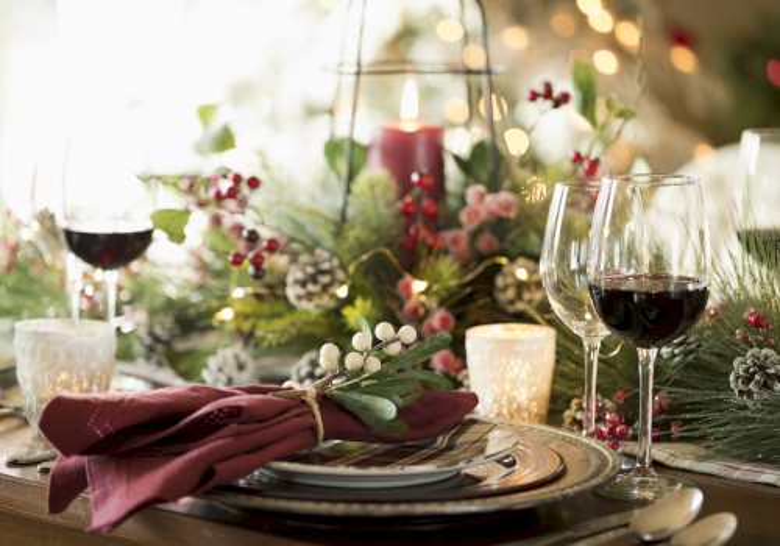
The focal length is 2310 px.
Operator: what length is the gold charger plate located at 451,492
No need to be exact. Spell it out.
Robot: one foot
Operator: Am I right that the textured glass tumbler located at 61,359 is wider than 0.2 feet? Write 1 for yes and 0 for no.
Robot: 1
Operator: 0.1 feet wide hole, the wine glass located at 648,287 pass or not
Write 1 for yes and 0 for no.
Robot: 0
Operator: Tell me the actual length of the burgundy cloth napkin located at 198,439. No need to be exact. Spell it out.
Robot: one foot
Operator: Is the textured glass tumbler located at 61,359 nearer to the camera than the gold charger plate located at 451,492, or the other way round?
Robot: the gold charger plate
